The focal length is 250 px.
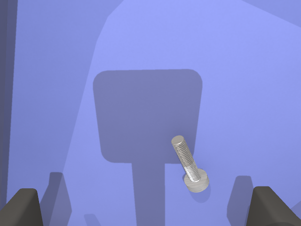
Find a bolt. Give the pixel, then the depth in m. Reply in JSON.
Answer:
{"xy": [194, 176], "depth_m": 0.114}

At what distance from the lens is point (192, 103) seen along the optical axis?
101mm

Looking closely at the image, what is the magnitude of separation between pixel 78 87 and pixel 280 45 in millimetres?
77

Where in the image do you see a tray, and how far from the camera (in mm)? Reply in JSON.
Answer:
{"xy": [142, 93], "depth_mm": 100}

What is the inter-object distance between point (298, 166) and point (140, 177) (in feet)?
0.253

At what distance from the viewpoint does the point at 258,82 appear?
0.307ft

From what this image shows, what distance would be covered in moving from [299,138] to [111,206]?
0.352 ft

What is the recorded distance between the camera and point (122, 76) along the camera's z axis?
0.317ft

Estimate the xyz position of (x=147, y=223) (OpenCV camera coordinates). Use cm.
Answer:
(-0.2, 7.0, 15.4)

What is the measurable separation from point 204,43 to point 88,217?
12.8 centimetres

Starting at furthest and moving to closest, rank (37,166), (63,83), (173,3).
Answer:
(37,166)
(63,83)
(173,3)

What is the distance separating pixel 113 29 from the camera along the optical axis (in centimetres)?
8.6

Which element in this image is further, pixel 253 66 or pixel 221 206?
pixel 221 206

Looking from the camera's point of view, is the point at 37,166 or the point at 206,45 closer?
the point at 206,45

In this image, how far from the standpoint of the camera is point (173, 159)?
4.74 inches

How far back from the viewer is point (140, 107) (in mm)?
104

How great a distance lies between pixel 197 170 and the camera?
114 millimetres

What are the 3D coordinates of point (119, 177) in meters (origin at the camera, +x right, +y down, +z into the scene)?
(-0.017, 0.034, 0.131)

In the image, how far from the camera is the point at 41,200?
0.488 feet
